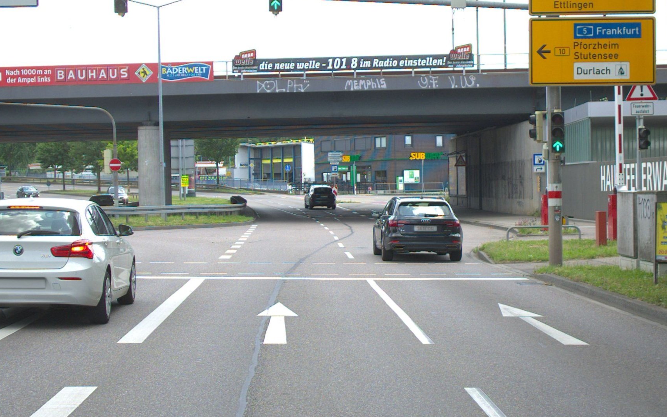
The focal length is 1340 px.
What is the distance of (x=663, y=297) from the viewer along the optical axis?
17209mm

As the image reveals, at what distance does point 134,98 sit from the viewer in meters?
69.9

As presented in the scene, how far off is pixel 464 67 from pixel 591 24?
130ft

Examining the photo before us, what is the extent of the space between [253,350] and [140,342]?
1276 mm

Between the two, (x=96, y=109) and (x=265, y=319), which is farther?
(x=96, y=109)

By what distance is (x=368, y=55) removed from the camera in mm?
66522

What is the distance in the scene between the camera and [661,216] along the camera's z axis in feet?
69.8

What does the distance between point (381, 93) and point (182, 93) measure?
10.1m

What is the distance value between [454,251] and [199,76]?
1575 inches

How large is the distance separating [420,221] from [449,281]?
569cm

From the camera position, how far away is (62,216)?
14842mm

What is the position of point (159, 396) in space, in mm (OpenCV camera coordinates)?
(-1303, 1397, 9998)

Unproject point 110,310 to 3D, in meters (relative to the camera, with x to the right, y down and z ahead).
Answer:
(-2.48, 1.12, 14.83)

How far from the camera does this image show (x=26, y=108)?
70394mm

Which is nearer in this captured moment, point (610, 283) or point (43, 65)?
point (610, 283)

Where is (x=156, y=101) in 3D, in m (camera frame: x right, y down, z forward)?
(-9.21, -5.53, 69.74)

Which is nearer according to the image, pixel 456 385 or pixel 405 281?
pixel 456 385

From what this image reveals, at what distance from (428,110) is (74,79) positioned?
1813 centimetres

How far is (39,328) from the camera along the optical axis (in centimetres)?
1466

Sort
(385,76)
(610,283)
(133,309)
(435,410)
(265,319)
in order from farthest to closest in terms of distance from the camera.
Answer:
(385,76)
(610,283)
(133,309)
(265,319)
(435,410)

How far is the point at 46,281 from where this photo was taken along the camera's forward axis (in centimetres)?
1440

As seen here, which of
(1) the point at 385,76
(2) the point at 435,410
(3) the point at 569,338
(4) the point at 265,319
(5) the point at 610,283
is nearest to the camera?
(2) the point at 435,410

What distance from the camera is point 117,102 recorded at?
230ft
